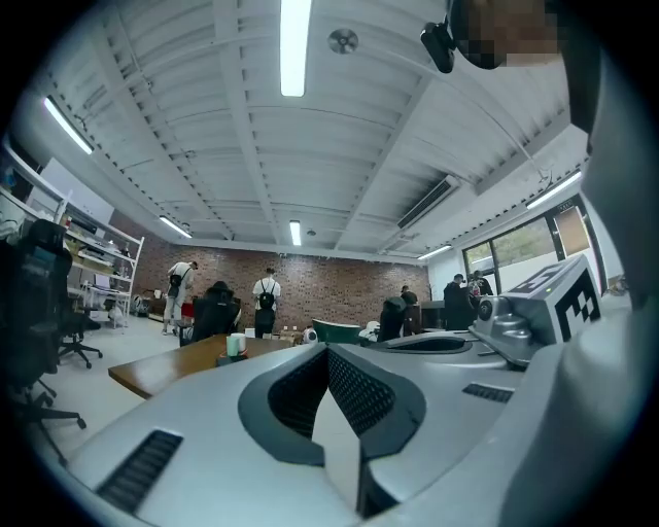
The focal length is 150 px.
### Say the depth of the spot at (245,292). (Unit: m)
About 4.19 meters.

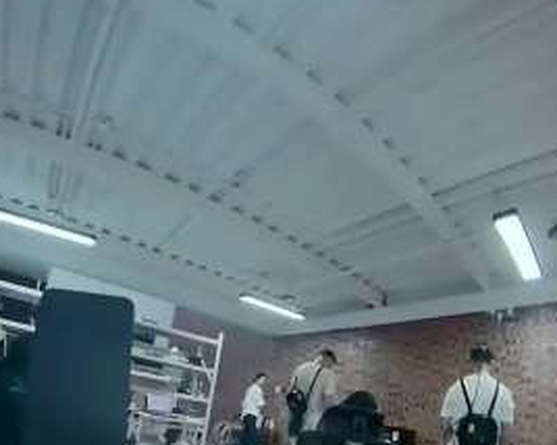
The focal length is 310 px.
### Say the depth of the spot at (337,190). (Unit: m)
About 3.00 meters.

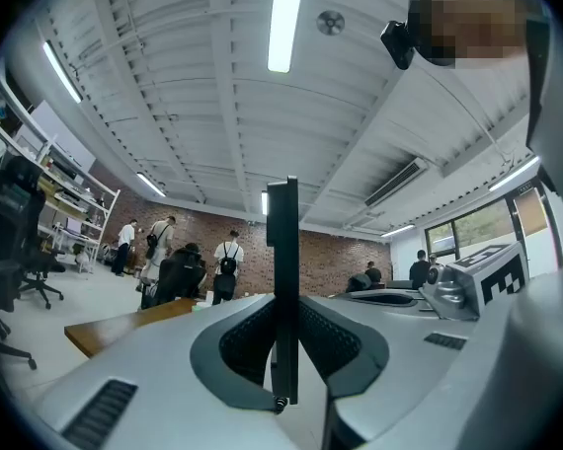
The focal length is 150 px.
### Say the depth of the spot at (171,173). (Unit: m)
About 2.94 meters.

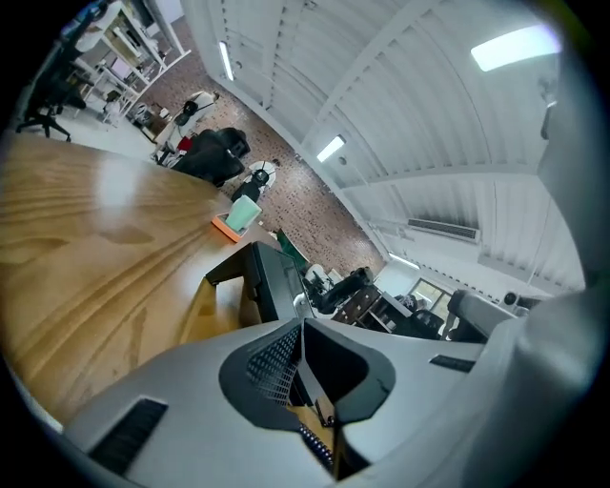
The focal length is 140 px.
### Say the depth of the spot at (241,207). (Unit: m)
About 0.46 meters.

